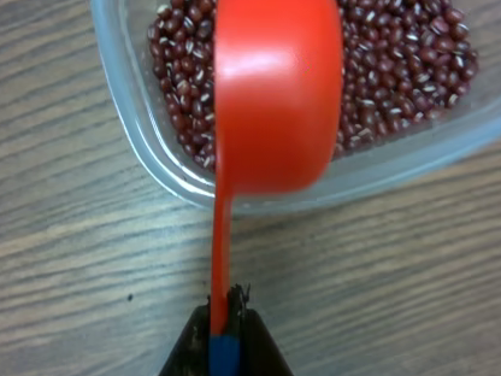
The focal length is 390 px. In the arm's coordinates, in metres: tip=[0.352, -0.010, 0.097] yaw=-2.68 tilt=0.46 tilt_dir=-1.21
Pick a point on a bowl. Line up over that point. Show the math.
Bowl: pixel (497, 103)
Spot straight below the gripper: (226, 259)
Gap right in the image ≈ 0.096 m
Gap up in the image ≈ 0.066 m
Image right, in the arm's axes = (cos(yaw), sin(yaw)) = (cos(-2.68), sin(-2.68)) = (-0.895, -0.445)
Image up, in the arm's axes = (-sin(yaw), cos(yaw)) = (0.445, -0.895)
Move = gap right × image right + gap up × image up = 0.096 × (-0.895, -0.445) + 0.066 × (0.445, -0.895) = (-0.057, -0.102) m
Goal = tip + move = (0.352, -0.010) + (-0.057, -0.102) = (0.295, -0.112) m
Length of the move = √((-0.057)² + (-0.102)²) = 0.117 m
Lined up before the move (within 0.02 m)? 0.117 ≥ 0.02, so no
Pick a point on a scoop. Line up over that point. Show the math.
Scoop: pixel (278, 22)
Spot straight below the gripper: (226, 259)
Gap right in the image ≈ 0.009 m
Gap up in the image ≈ 0.072 m
Image right, in the arm's axes = (cos(yaw), sin(yaw)) = (cos(-2.68), sin(-2.68)) = (-0.895, -0.445)
Image up, in the arm's axes = (-sin(yaw), cos(yaw)) = (0.445, -0.895)
Move = gap right × image right + gap up × image up = 0.009 × (-0.895, -0.445) + 0.072 × (0.445, -0.895) = (0.024, -0.068) m
Goal = tip + move = (0.352, -0.010) + (0.024, -0.068) = (0.376, -0.078) m
Length of the move = √(0.024² + (-0.068)²) = 0.072 m
Lined up before the move (within 0.02 m)? 0.072 ≥ 0.02, so no
